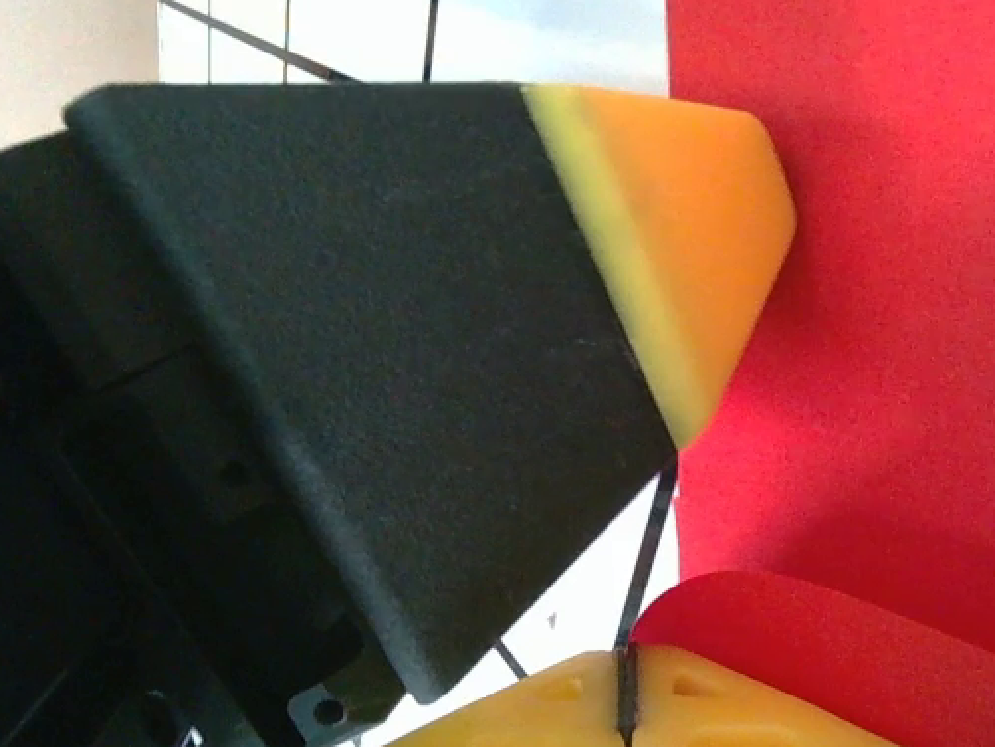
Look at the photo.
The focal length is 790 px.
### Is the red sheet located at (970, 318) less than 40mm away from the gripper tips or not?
no

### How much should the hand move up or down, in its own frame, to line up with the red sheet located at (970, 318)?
up 44mm

